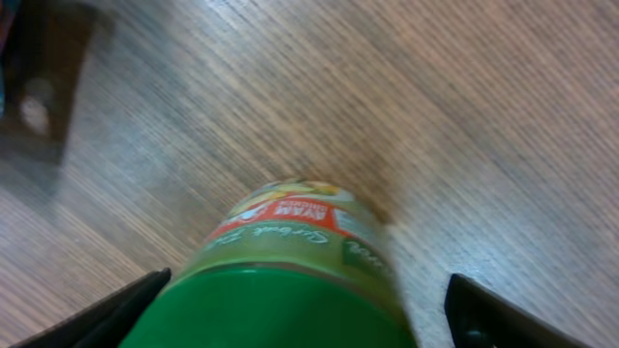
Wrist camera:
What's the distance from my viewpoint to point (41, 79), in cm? 12.0
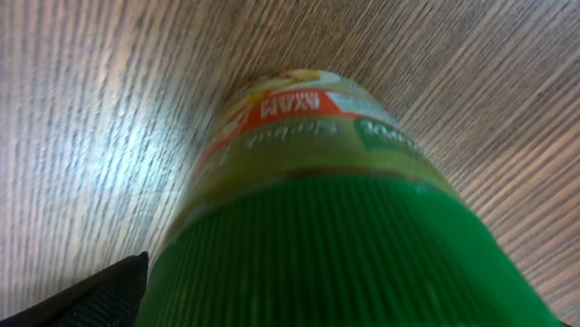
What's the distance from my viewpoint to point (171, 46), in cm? 9.3
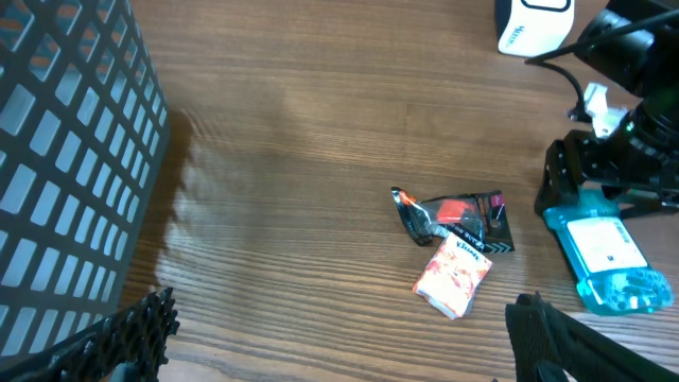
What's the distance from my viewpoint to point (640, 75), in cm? 28.0
